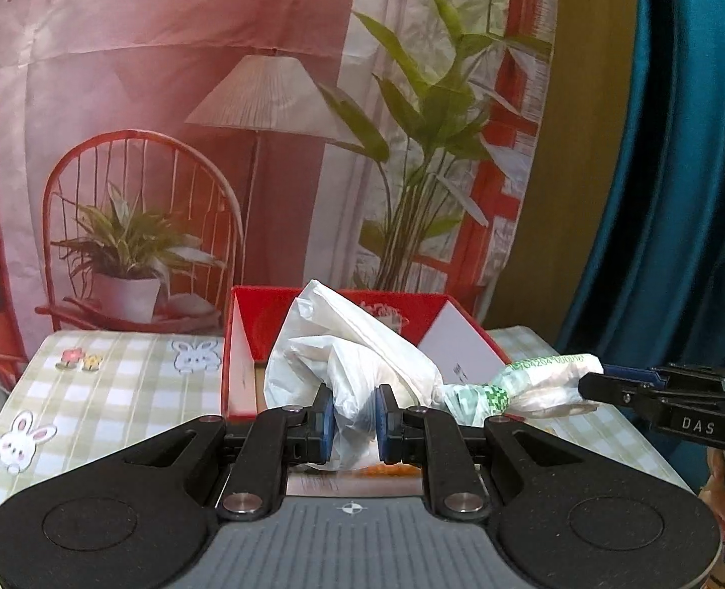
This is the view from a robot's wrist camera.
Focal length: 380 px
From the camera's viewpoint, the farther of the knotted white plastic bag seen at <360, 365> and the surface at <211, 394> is the surface at <211, 394>.
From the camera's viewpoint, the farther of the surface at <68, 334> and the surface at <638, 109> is the surface at <638, 109>.
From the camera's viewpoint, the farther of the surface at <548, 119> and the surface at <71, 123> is the surface at <548, 119>.
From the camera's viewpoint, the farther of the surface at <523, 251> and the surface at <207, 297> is the surface at <523, 251>.
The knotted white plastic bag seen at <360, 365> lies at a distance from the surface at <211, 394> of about 36.8 cm.
